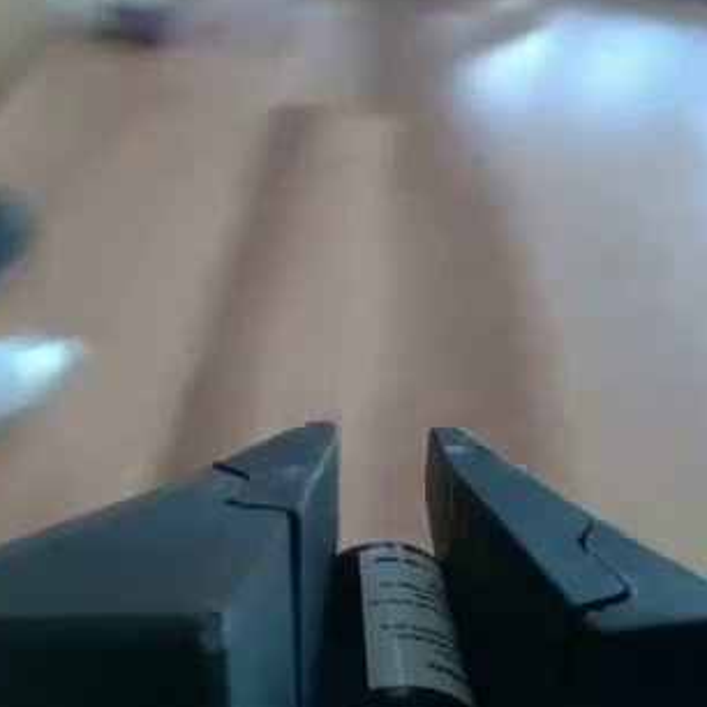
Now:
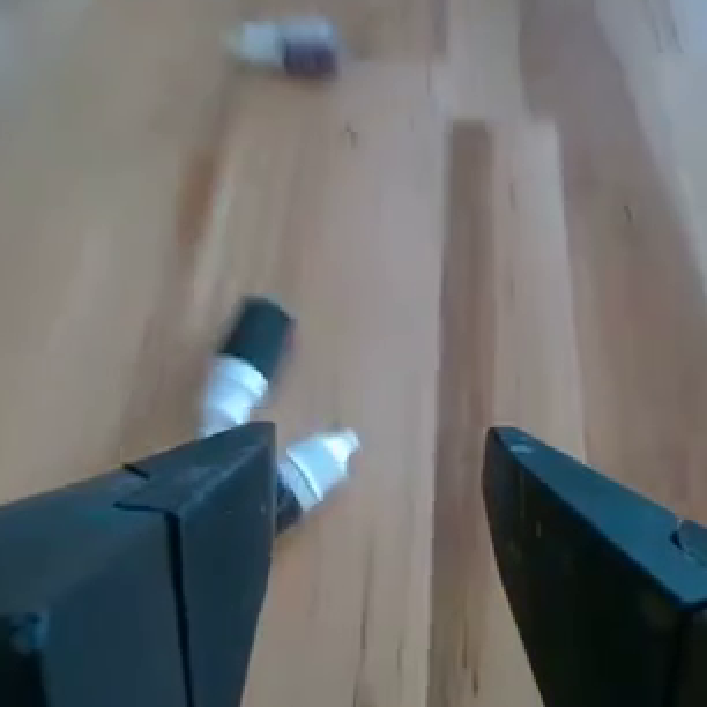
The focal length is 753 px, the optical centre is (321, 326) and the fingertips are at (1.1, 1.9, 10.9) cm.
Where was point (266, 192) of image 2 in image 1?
[47, 127]
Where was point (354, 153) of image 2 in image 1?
[161, 111]
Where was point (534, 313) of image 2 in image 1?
[336, 265]
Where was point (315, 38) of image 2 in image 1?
[151, 7]
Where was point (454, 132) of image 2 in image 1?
[280, 113]
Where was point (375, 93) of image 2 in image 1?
[203, 68]
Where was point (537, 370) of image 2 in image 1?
[326, 313]
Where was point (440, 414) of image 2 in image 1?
[202, 343]
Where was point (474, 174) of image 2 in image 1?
[296, 147]
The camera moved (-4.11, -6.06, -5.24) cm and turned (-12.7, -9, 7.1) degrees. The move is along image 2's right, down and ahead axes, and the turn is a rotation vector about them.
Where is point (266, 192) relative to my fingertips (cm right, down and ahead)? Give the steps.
Match in image 1: (47, 127)
Lens distortion: small
Without the rotation = (47, 127) rotated by (12.7, 9, -7.1) degrees = (125, -20)
Parallax in y = -20 − 192 = -212 px
Pixels from centre = -20 − 326 = -346 px
Depth = (focal length × move down − pixels from centre × move ahead) ÷ parallax = (753 × (-6.06) − (-346) × (-5.24)) ÷ (-212) = (-4563.18 − 1813.04) ÷ (-212) = -6376.22 ÷ (-212) = 30.1 cm
Right of the camera = (x − centre x) × depth ÷ focal length = (266 − 321) × 30.1 ÷ 753 = -2.2 cm
Down from the camera = (y − centre y) × depth ÷ focal length = (192 − 326) × 30.1 ÷ 753 = -5.4 cm
From the fingertips = (right, down, depth) − fingertips = (-2.2, -5.4, 30.1) − (1.1, 1.9, 10.9) = (-3.3, -7.3, 19.2) cm
Between the fingers? no
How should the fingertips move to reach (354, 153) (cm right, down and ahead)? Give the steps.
Match in image 1: (161, 111)
Lens distortion: small
Without the rotation = (161, 111) rotated by (12.7, 9, -7.1) degrees = (235, -60)
Parallax in y = -60 − 153 = -213 px
Pixels from centre = -60 − 326 = -386 px
Depth = (focal length × move down − pixels from centre × move ahead) ÷ parallax = (753 × (-6.06) − (-386) × (-5.24)) ÷ (-213) = (-4563.18 − 2022.64) ÷ (-213) = -6585.82 ÷ (-213) = 30.9 cm
Right of the camera = (x − centre x) × depth ÷ focal length = (354 − 321) × 30.9 ÷ 753 = 1.4 cm
Down from the camera = (y − centre y) × depth ÷ focal length = (153 − 326) × 30.9 ÷ 753 = -7.1 cm
From the fingertips = (right, down, depth) − fingertips = (1.4, -7.1, 30.9) − (1.1, 1.9, 10.9) = (0.3, -9.0, 20.0) cm
Between the fingers? no
